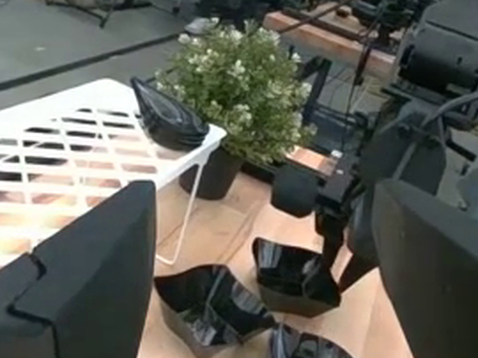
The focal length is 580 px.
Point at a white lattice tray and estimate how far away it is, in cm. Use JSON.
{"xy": [9, 172], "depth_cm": 38.5}
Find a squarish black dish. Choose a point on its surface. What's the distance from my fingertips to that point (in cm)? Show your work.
Where the fingertips would meet: pixel (269, 211), depth ≈ 11.0 cm
Squarish black dish: pixel (218, 316), depth ≈ 49.4 cm
Ahead = object depth − fingertip depth = 49.4 − 11.0 = 38.4 cm
Right of the fingertips ≈ -0.8 cm
Down from the fingertips ≈ 15.8 cm
Total distance = √(ahead² + right² + down²) = √(38.4² + (-0.8)² + 15.8²) = 41.5 cm
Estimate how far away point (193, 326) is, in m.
0.474
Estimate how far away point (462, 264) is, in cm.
7.5
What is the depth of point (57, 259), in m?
0.072
